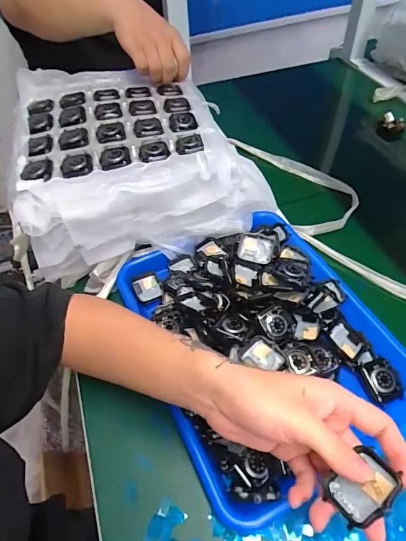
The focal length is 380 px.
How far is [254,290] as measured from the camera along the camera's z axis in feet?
1.443

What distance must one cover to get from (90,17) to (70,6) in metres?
0.038

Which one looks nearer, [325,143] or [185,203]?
[185,203]

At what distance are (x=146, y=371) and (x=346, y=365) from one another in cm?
22.0

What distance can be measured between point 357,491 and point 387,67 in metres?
0.923

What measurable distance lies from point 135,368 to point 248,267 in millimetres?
195

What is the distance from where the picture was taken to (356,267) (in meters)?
0.508

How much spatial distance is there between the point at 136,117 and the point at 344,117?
72.3 cm

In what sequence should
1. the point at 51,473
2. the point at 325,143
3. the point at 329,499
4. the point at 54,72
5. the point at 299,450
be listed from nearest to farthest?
the point at 329,499
the point at 299,450
the point at 54,72
the point at 51,473
the point at 325,143

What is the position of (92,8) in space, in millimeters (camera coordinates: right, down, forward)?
(-183, -433, 626)

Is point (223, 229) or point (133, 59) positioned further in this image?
point (133, 59)

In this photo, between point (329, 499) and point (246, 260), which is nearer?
point (329, 499)

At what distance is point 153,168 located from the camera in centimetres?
46.6

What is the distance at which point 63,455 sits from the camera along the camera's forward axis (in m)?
0.857

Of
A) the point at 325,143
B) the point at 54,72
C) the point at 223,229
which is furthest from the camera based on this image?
the point at 325,143

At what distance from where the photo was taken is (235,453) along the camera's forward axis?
1.144 ft

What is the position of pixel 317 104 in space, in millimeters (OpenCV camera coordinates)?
(313, -454, 1034)

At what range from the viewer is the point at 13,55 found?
106.2 cm

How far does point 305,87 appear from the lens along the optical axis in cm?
99.5

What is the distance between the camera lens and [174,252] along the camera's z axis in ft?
1.700

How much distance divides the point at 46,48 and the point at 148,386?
95.7 centimetres

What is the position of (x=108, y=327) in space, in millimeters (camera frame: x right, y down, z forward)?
(-92, 55, 367)

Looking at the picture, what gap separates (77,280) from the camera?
0.510 m
